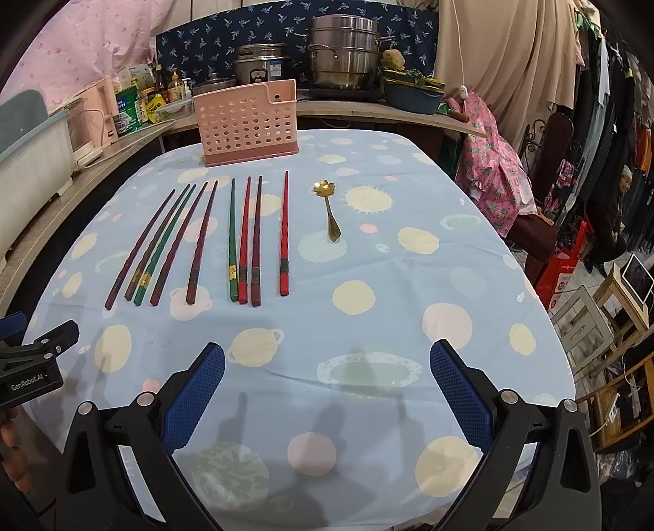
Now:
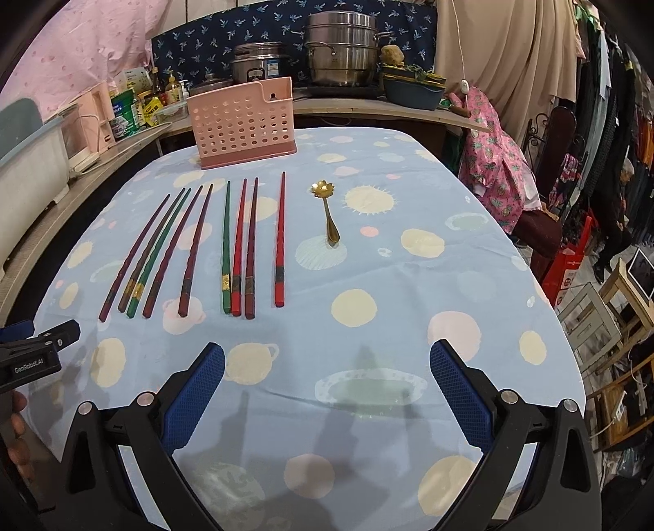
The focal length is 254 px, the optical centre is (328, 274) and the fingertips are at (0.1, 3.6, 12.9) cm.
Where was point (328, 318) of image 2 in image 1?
[329, 306]
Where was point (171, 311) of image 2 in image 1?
[179, 299]
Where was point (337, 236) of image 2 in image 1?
[338, 232]
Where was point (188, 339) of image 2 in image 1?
[195, 324]
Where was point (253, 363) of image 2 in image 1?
[258, 347]
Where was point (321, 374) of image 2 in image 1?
[323, 357]
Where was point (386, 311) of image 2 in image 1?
[384, 302]
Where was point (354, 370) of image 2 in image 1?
[354, 354]
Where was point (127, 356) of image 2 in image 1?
[133, 342]
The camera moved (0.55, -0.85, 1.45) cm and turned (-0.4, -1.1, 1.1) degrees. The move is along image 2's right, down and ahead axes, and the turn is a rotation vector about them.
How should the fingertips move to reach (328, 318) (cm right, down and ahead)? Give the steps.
In image 1: (329, 306)
Lens distortion: small
Without the rotation = (329, 306) rotated by (0.4, 1.1, -1.1) degrees = (334, 304)
Shift in y = 304 - 318 = -14 px
Pixels from centre = 304 - 274 = 30 px
Depth = (focal length * move down - pixels from centre * move ahead) / shift = (254 * (-0.85) - 30 * 1.45) / (-14) = (-215.9 - 43.5) / (-14) = -259.4 / (-14) = 18.5 cm
Right of the camera = (x - centre x) * depth / focal length = (328 - 328) * 18.5 / 254 = 0.0 cm
Down from the camera = (y - centre y) * depth / focal length = (318 - 274) * 18.5 / 254 = 3.2 cm
From the fingertips = (right, down, depth) - fingertips = (0.0, 3.2, 18.5) - (0.1, 3.6, 12.9) = (-0.1, -0.4, 5.6) cm
Between the fingers? no
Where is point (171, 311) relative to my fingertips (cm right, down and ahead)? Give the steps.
In image 1: (179, 299)
Lens distortion: too large to triangulate
Estimated depth: about 19.5 cm
Right of the camera: about -14.1 cm
Down from the camera: about 3.4 cm
From the fingertips = (right, down, depth) - fingertips = (-14.1, 3.4, 19.5) - (0.1, 3.6, 12.9) = (-14.2, -0.2, 6.6) cm
Between the fingers? no
